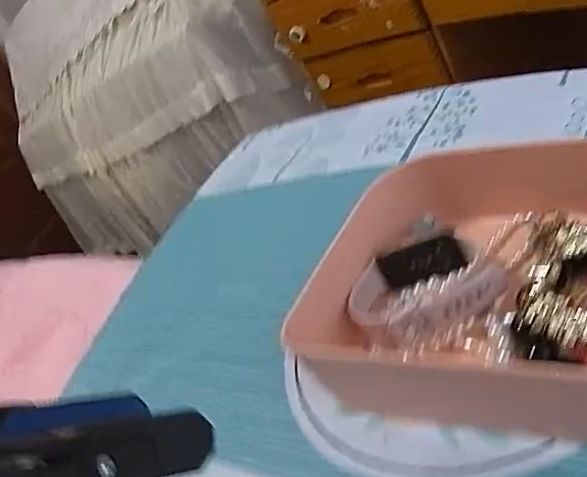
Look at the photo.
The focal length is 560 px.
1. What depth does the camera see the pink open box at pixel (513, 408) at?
173 mm
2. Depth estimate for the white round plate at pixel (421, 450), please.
206 mm
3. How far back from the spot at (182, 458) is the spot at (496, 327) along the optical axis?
65 mm
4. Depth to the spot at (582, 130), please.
314 mm
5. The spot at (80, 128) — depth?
1742 mm
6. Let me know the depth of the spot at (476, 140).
362 mm
